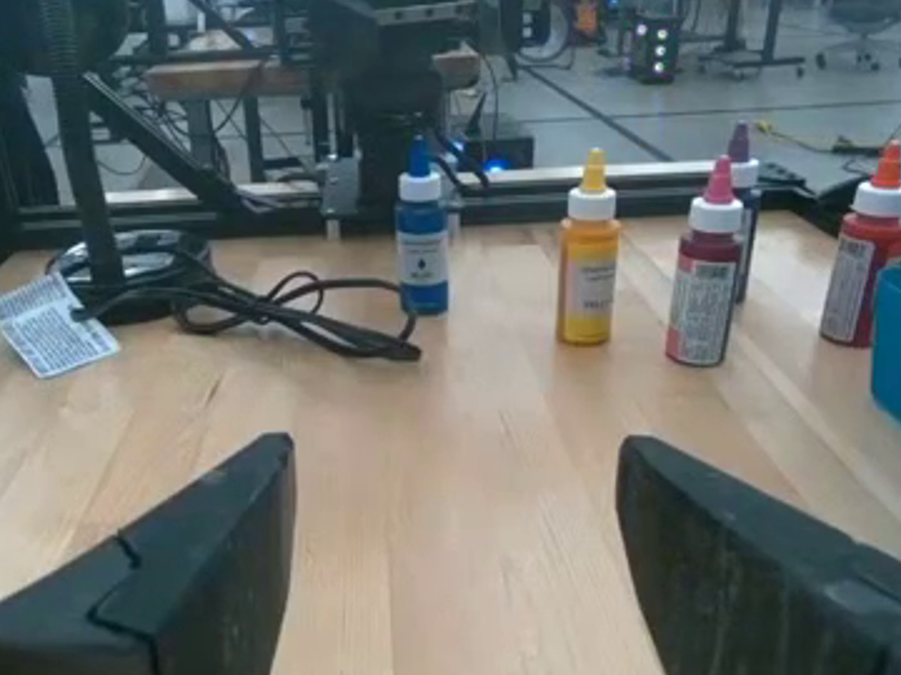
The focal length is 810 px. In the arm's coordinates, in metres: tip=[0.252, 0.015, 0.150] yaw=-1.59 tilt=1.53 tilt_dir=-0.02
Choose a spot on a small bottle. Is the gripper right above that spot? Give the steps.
Small bottle: at (874, 233)
Where the gripper would land: below the image
Error right in the image ≈ 0.266 m
Error up in the image ≈ 0.353 m
Image right, in the arm's axes = (cos(yaw), sin(yaw)) = (cos(-1.59), sin(-1.59)) = (-0.019, -1.000)
Image up, in the arm's axes = (-sin(yaw), cos(yaw)) = (1.000, -0.019)
Move = error right × image right + error up × image up = 0.266 × (-0.019, -1.000) + 0.353 × (1.000, -0.019) = (0.348, -0.273) m
Target = tip + move = (0.252, 0.015) + (0.348, -0.273) = (0.600, -0.258) m
Distance to move = √(0.348² + (-0.273)²) = 0.442 m
Lined up (within 0.02 m)? 0.442 ≥ 0.02, so no
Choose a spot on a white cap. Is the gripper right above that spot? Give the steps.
White cap: at (714, 218)
Where the gripper would land: below the image
Error right in the image ≈ 0.170 m
Error up in the image ≈ 0.343 m
Image right, in the arm's axes = (cos(yaw), sin(yaw)) = (cos(-1.59), sin(-1.59)) = (-0.019, -1.000)
Image up, in the arm's axes = (-sin(yaw), cos(yaw)) = (1.000, -0.019)
Move = error right × image right + error up × image up = 0.170 × (-0.019, -1.000) + 0.343 × (1.000, -0.019) = (0.340, -0.177) m
Target = tip + move = (0.252, 0.015) + (0.340, -0.177) = (0.592, -0.162) m
Distance to move = √(0.340² + (-0.177)²) = 0.383 m
Lined up (within 0.02 m)? 0.383 ≥ 0.02, so no
